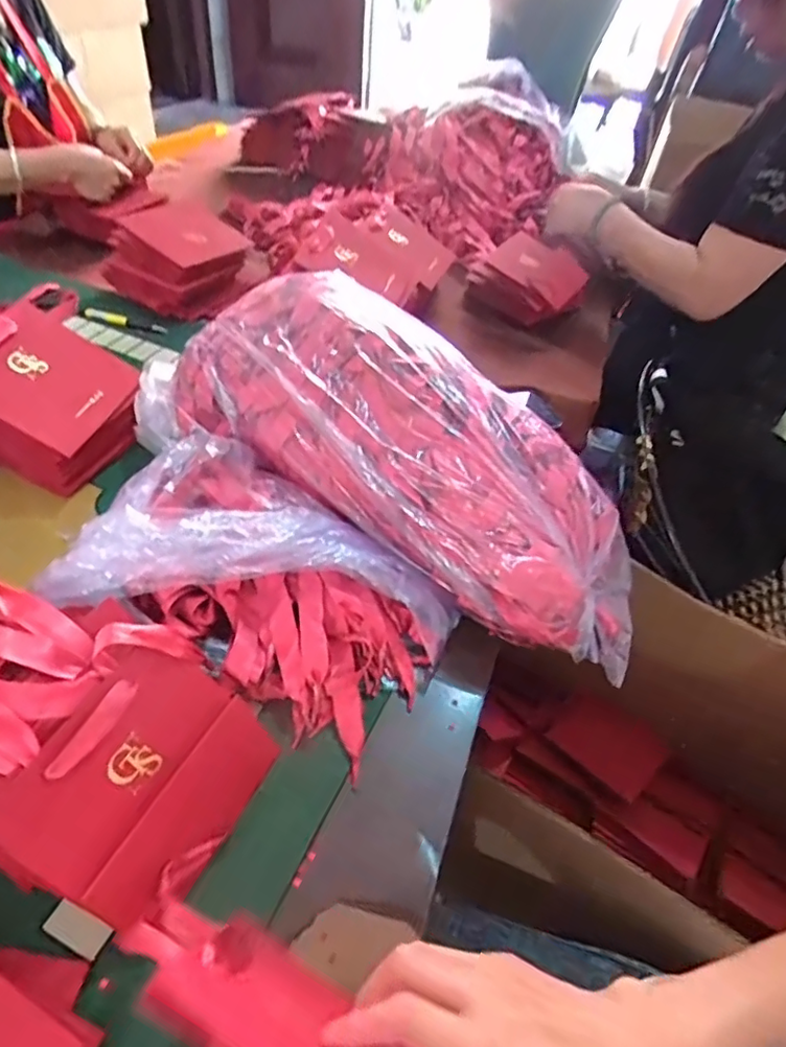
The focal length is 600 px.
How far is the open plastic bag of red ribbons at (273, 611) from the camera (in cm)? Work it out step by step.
Edge pixels: (93, 520), (412, 703)
Physical span: about 30.2 cm
Span in pixels = sqrt((412 - 93)^2 + (703 - 520)^2) = 368 px
Distance from the camera = focal length * physical span / span in pixels = 600 * 30.2 / 368 = 49.2 cm
